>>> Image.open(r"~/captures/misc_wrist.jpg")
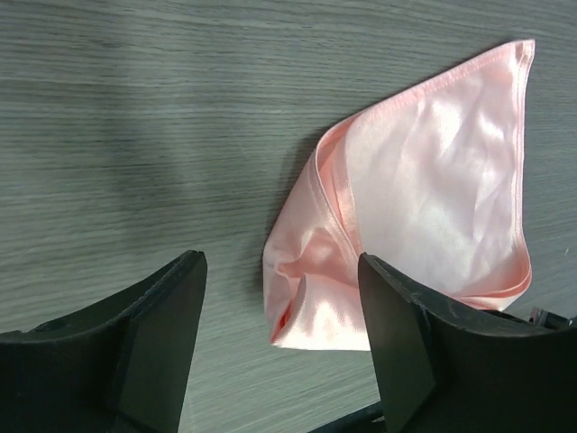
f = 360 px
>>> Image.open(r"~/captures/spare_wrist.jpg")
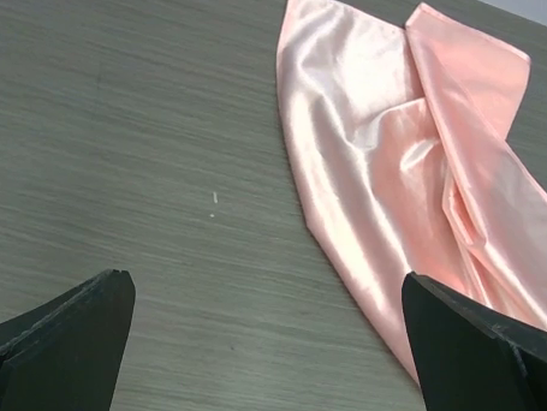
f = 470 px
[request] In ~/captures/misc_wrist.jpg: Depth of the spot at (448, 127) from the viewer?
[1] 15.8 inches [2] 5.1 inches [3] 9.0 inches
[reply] 3
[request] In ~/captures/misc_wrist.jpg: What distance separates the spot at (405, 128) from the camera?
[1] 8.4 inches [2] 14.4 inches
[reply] 1
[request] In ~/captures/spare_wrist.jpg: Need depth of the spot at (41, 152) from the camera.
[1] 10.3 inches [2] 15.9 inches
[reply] 2
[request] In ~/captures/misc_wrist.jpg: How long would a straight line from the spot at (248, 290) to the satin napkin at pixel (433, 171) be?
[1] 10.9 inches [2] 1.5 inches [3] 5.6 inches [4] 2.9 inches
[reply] 3
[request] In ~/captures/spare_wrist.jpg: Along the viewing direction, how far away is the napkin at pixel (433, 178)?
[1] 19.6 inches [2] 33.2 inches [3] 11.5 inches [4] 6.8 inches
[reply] 1
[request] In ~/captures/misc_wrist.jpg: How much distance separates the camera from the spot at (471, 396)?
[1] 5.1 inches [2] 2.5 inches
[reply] 2
